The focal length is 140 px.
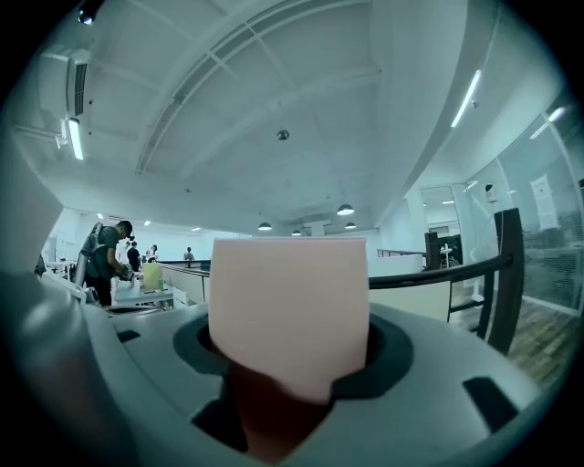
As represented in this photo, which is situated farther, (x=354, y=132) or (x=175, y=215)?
(x=175, y=215)

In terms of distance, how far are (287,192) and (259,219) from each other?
254.2cm

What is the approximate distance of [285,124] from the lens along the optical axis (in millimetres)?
2258

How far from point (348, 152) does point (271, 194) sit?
2.985 metres

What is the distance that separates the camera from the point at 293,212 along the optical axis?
6.497m

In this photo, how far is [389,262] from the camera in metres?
1.780

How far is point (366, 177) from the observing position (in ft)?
12.915

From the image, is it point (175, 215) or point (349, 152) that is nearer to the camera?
point (349, 152)

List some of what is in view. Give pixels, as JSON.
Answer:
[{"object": "pink folder", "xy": [290, 310]}]

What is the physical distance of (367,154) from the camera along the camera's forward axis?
300.5cm

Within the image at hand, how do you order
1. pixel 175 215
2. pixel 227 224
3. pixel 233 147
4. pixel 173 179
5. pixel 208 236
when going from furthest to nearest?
pixel 208 236 → pixel 227 224 → pixel 175 215 → pixel 173 179 → pixel 233 147

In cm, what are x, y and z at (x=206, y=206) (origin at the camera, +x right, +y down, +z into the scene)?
(-317.3, -90.2, 456.2)

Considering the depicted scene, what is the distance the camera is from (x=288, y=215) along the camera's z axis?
22.536ft

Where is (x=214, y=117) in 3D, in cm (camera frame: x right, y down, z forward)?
(-140.3, -205.5, 186.1)

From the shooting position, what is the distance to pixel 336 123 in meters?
2.218

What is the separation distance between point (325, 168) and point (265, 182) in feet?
6.231

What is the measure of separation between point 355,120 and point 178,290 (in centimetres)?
373.0

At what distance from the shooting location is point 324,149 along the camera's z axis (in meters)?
2.930
